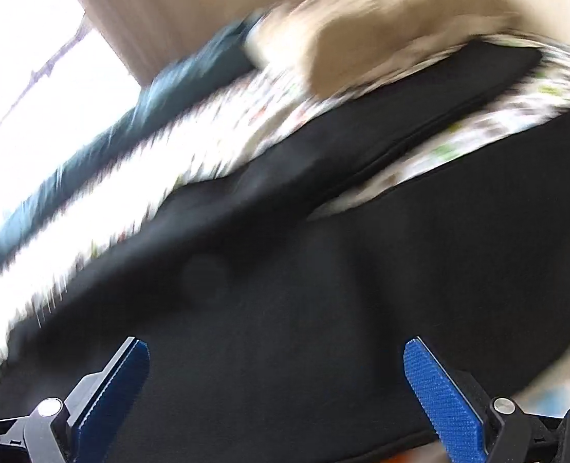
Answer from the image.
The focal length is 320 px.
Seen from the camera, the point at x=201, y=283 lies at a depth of 23 cm.
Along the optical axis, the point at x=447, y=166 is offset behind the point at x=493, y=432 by 15 cm.
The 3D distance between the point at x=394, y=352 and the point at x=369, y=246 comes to 7 cm.
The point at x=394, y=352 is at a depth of 14 cm.
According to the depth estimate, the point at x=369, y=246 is 19 cm from the camera.
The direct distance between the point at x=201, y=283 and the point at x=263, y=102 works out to 39 cm.
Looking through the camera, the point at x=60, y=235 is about 58 cm away.
